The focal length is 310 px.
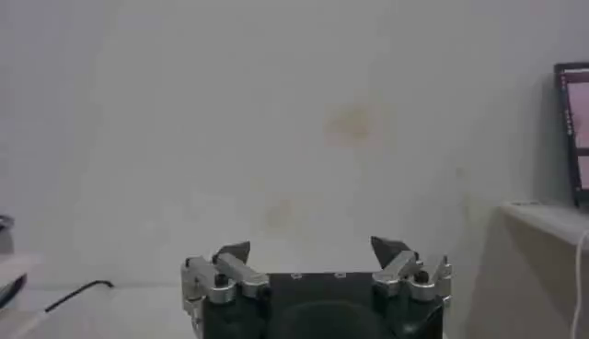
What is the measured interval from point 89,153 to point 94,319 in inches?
11.85

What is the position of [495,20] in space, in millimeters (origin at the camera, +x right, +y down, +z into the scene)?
(354, -277, 540)

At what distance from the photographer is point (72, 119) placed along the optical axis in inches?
22.26

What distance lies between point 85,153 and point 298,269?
0.474m

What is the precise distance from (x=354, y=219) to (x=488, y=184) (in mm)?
269

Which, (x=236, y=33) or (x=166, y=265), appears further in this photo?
(x=166, y=265)

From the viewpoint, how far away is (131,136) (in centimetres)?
57.1

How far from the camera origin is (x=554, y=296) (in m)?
0.630

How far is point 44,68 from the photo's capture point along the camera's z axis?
21.51 inches

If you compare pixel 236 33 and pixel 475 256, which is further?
pixel 475 256

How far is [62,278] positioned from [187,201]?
0.318m

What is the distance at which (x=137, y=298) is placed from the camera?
586 mm

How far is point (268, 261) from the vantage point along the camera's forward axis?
619mm

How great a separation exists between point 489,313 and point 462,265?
0.128 m

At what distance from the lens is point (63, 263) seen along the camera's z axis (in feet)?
2.031

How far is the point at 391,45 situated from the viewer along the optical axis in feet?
1.790

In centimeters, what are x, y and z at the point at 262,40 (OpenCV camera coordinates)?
(-6.3, -24.1, 54.2)

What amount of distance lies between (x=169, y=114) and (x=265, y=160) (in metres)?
0.196

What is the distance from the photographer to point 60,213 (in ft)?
1.971

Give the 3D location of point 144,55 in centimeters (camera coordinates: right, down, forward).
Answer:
(-27.8, -21.5, 54.4)

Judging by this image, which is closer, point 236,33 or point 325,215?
point 236,33
